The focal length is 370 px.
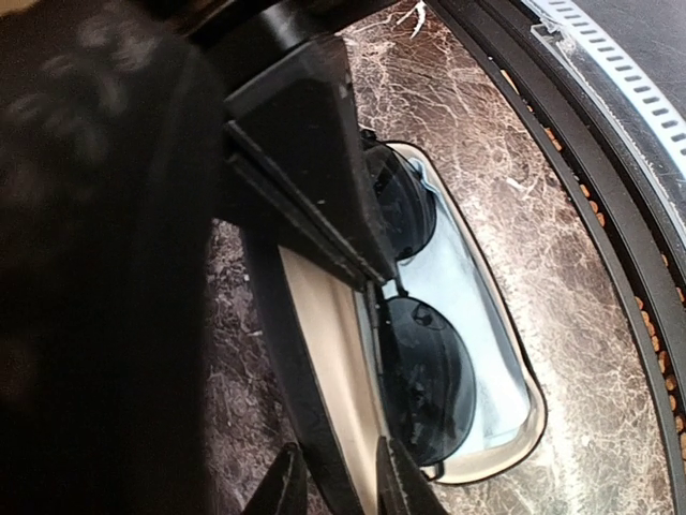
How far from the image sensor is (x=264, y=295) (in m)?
0.115

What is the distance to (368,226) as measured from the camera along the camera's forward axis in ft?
0.316

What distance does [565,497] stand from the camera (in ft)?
0.385

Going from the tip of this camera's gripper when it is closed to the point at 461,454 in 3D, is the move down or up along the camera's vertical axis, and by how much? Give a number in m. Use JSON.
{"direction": "down", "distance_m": 0.026}

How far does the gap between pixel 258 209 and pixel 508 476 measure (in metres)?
0.148

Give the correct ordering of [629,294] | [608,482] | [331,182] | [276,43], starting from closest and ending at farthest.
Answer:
[276,43]
[331,182]
[608,482]
[629,294]

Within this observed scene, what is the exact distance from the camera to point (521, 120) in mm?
189

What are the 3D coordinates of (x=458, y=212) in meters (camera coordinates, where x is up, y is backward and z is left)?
(0.023, -0.177, -0.063)

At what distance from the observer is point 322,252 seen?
0.331 feet

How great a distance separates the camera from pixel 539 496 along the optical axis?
12.1 centimetres

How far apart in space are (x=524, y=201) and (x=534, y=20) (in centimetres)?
17.3

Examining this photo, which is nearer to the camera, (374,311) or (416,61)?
(374,311)

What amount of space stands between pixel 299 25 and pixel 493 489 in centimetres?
17.6

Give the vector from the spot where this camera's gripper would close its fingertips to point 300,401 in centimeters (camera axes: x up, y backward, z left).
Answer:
(1.0, -1.6, 1.3)

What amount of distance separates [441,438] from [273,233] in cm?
9.7

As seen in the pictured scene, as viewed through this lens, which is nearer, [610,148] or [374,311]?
[374,311]

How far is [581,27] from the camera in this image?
20.2 centimetres

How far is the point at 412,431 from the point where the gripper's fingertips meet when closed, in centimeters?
4.0

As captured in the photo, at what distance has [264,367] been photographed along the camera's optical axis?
0.565 ft

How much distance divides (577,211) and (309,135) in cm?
16.1

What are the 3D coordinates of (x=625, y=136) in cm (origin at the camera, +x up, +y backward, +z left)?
(7.4, -16.5, -17.6)

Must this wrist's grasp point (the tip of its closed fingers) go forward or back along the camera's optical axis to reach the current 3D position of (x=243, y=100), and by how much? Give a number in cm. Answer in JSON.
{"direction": "back", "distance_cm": 3.1}

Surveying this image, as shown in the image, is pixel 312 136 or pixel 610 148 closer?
pixel 312 136

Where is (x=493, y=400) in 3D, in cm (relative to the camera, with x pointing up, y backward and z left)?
(-6.1, -14.0, -6.9)

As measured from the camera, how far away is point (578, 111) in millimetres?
185

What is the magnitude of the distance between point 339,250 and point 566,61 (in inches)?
8.87

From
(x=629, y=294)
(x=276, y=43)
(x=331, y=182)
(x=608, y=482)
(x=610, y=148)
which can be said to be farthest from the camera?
(x=610, y=148)
